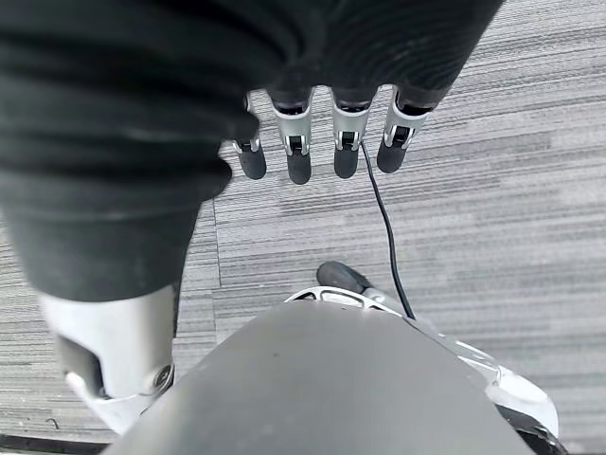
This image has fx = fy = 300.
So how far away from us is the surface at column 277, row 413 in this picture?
3.0 in
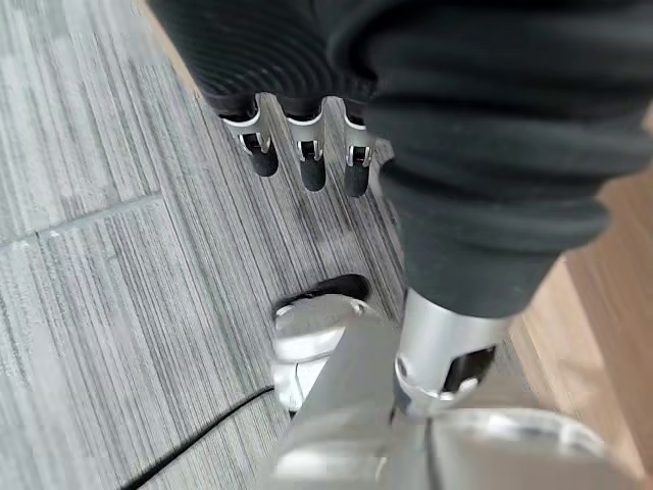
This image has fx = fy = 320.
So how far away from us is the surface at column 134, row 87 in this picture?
24.3 in
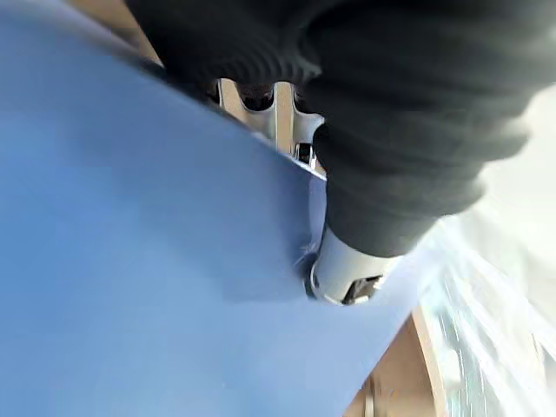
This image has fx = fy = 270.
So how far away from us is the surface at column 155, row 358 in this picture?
3.7 in
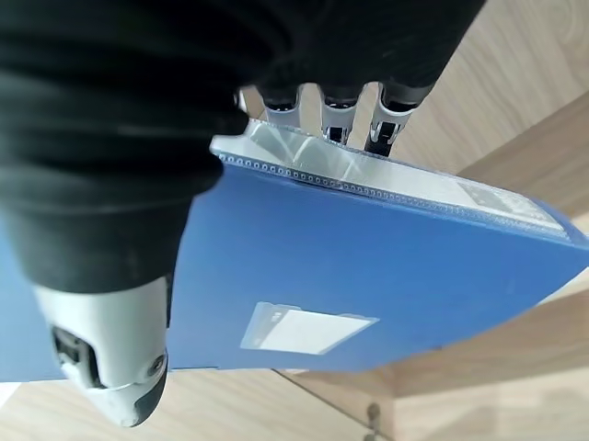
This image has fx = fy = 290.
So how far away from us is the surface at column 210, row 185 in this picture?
2.6 in
